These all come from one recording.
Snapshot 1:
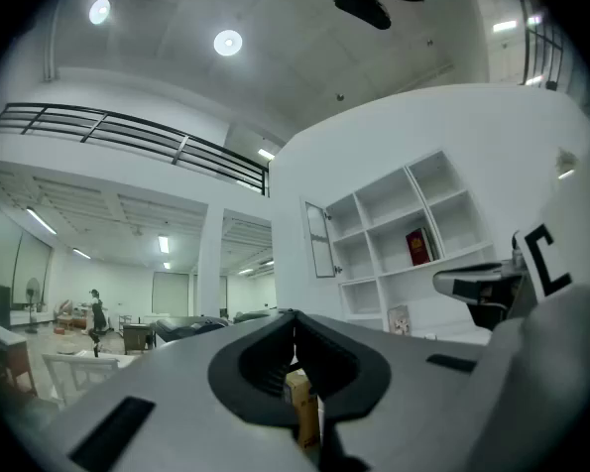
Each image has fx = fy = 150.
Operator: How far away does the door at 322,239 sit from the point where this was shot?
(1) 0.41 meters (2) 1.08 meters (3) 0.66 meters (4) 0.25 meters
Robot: 2
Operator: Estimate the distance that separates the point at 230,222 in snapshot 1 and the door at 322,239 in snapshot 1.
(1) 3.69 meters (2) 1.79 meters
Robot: 2
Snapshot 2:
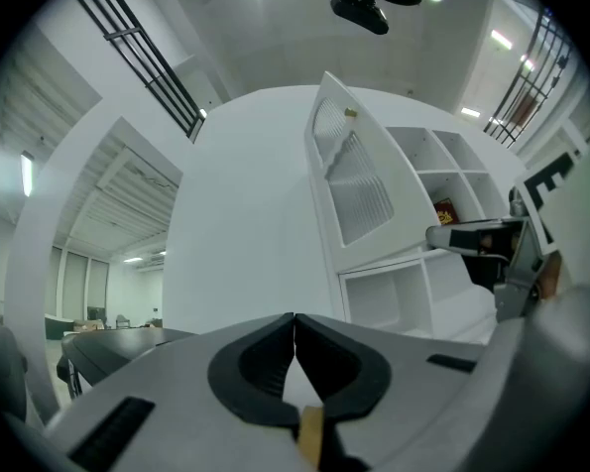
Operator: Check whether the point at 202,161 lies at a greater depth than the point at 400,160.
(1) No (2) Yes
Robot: 2
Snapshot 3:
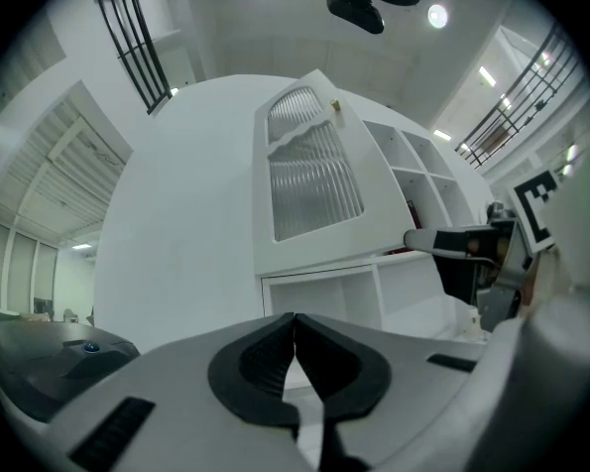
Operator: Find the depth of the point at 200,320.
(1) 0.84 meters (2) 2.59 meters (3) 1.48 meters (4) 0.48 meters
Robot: 4
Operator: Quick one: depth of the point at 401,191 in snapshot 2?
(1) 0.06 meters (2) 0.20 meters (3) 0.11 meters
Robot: 2
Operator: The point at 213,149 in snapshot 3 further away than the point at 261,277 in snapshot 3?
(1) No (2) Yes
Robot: 2
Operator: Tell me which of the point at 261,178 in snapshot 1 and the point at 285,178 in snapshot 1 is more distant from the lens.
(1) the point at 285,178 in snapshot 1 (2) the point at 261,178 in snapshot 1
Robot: 2
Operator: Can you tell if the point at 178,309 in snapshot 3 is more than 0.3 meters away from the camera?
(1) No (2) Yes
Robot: 2
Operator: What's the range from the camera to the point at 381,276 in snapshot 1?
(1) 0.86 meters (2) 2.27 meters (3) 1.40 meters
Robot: 1
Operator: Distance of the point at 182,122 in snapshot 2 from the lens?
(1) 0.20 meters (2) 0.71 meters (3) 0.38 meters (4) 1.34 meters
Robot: 4
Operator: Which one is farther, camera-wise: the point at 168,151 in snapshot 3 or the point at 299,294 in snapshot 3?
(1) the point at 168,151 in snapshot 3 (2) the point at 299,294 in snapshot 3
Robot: 1
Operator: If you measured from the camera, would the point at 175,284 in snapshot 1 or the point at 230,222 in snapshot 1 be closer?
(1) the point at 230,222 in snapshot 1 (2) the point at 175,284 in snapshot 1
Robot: 1
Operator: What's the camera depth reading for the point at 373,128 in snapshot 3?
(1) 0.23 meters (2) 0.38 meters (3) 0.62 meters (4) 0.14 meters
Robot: 3
